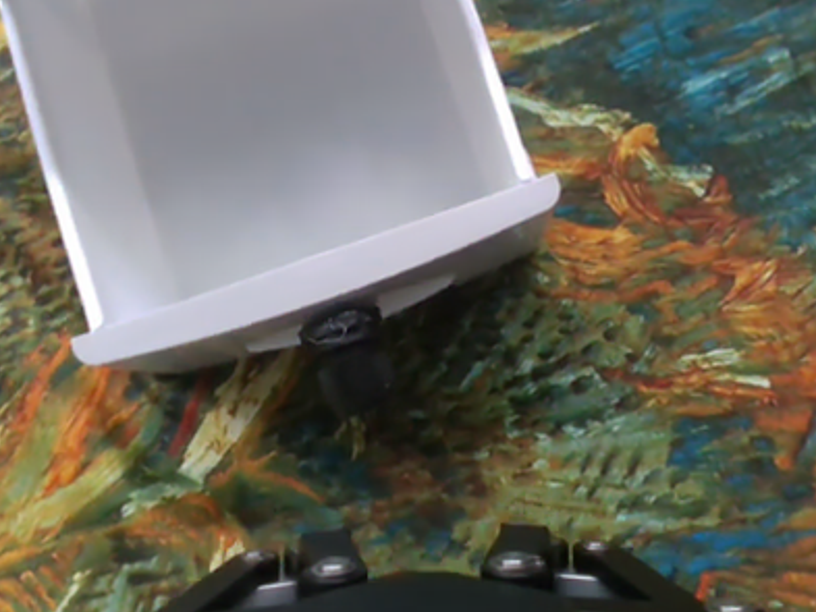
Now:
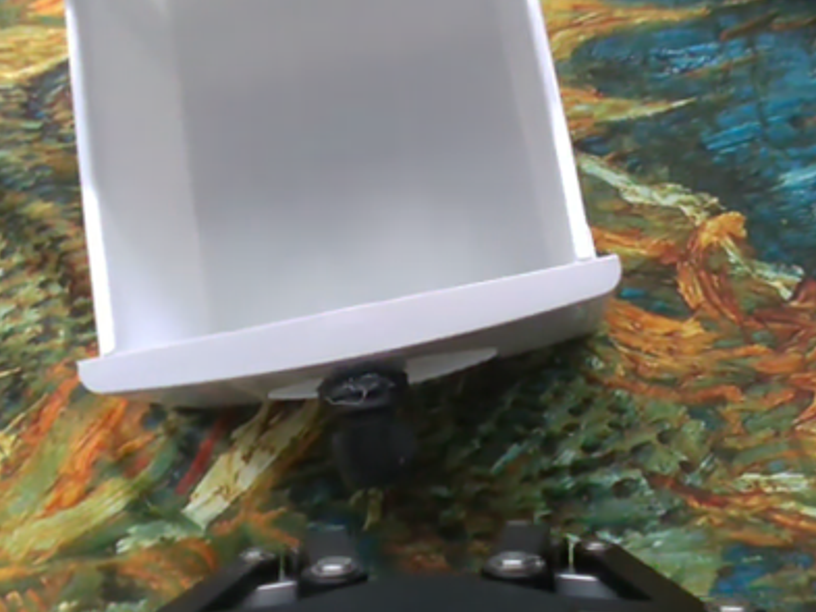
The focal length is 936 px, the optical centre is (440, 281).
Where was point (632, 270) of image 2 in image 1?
[564, 188]
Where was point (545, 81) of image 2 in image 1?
[470, 26]
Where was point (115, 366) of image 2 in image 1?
[105, 338]
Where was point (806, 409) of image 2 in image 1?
[729, 291]
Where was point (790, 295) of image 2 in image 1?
[703, 192]
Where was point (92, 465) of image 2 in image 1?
[84, 441]
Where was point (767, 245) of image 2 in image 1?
[678, 150]
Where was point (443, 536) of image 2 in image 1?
[425, 453]
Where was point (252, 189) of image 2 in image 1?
[195, 160]
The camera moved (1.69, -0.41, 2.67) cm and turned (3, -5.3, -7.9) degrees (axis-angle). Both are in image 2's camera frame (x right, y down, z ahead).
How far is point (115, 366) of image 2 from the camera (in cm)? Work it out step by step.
Match in image 1: (105, 338)
Lens distortion: small
With the camera's turn undone = (105, 338) rotated by (-3, 5.3, 7.9) degrees = (191, 345)
Shift in x = 191 − 115 = 76 px
Pixels from centre = 191 − 440 = -249 px
Depth = (focal length × move right − pixels from centre × move ahead) / shift = (936 × 1.69 − (-249) × 2.67) / 76 = (1581.84 − (-664.83)) / 76 = 2246.67 / 76 = 29.6 cm
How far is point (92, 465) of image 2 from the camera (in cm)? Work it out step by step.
Match in image 1: (84, 441)
Lens distortion: small
With the camera's turn undone = (84, 441) rotated by (-3, 5.3, 7.9) degrees = (156, 442)
Shift in x = 156 − 92 = 64 px
Pixels from centre = 156 − 440 = -284 px
Depth = (focal length × move right − pixels from centre × move ahead) / shift = (936 × 1.69 − (-284) × 2.67) / 64 = (1581.84 − (-758.28)) / 64 = 2340.12 / 64 = 36.6 cm
